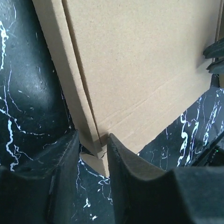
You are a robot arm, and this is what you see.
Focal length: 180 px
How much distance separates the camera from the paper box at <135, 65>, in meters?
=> Somewhere near 0.145 m.
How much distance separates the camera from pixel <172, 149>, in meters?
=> Somewhere near 0.327 m.
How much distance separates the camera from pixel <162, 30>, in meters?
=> Somewhere near 0.156 m.
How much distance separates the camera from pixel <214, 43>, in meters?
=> Somewhere near 0.210 m.
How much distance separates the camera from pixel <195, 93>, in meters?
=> Somewhere near 0.237 m.
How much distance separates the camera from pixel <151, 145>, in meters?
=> Somewhere near 0.271 m.
